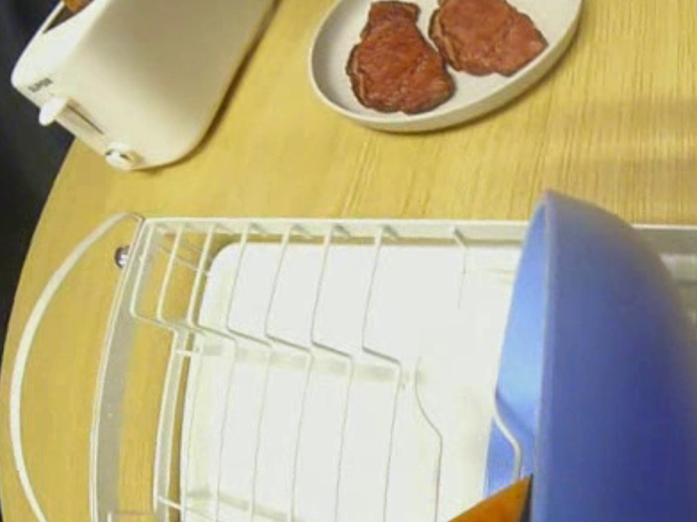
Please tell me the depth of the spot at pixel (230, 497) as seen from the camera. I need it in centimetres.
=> 31.8 centimetres
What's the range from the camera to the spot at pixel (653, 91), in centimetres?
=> 28.3 centimetres
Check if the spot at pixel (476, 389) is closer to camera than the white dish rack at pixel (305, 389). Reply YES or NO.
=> YES
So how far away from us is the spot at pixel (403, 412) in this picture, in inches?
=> 11.0 inches
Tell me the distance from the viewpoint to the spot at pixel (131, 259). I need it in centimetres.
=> 32.2 centimetres
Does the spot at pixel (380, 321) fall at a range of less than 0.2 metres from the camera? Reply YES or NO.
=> NO
